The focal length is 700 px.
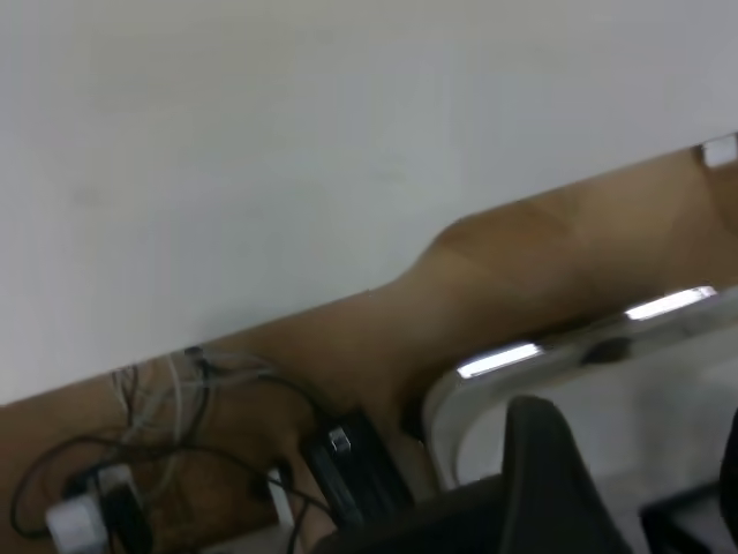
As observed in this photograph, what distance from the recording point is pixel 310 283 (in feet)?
1.411

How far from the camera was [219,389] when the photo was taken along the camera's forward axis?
451 mm

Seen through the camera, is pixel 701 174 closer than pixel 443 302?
No

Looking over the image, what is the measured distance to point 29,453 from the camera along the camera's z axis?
442 millimetres

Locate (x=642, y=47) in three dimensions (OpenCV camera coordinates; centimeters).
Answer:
(16.5, -14.8, 44.3)

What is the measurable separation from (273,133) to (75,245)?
13.4cm

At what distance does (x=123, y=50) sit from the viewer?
16.58 inches

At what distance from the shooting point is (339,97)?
1.412 ft

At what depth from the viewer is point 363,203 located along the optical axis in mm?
432

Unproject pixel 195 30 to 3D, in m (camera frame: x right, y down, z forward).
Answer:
(-0.108, -0.152, 0.424)

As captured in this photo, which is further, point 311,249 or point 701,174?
point 701,174

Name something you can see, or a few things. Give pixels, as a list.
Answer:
- brown floor [519, 277]
- black box [352, 473]

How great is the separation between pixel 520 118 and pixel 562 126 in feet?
0.087

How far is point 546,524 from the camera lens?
3.20 inches

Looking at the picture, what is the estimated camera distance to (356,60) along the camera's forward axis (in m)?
0.431

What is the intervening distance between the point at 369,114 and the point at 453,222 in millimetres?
83

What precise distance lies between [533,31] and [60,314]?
0.332 m

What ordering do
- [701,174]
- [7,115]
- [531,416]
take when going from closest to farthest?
[531,416]
[7,115]
[701,174]
